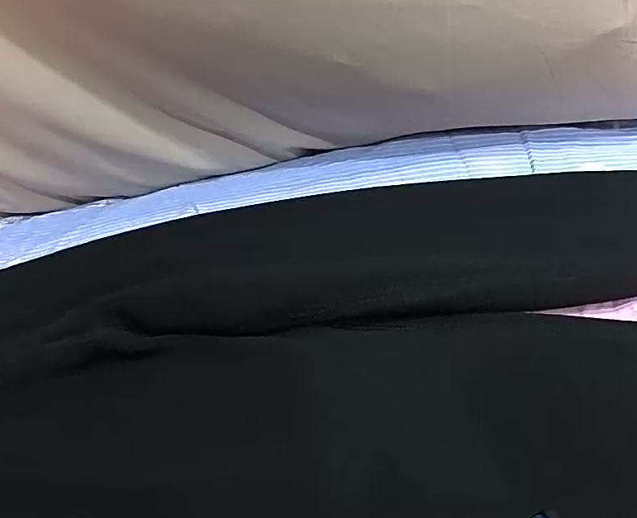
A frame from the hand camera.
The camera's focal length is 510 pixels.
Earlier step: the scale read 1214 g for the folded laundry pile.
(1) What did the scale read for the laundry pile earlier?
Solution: The scale read 1214 g.
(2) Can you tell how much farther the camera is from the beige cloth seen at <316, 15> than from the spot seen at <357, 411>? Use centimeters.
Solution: 14.3 centimetres.
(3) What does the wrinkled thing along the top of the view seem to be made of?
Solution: It seems to be made of soft fabric.
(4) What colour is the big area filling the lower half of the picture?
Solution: It is black.
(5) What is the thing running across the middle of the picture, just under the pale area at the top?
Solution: A blue and white striped strip
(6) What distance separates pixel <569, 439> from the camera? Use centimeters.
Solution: 18.6 centimetres.
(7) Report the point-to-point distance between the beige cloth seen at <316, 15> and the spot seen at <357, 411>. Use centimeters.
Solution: 29.6 centimetres.
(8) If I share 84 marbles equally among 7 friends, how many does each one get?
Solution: Each friend gets 12 marbles.
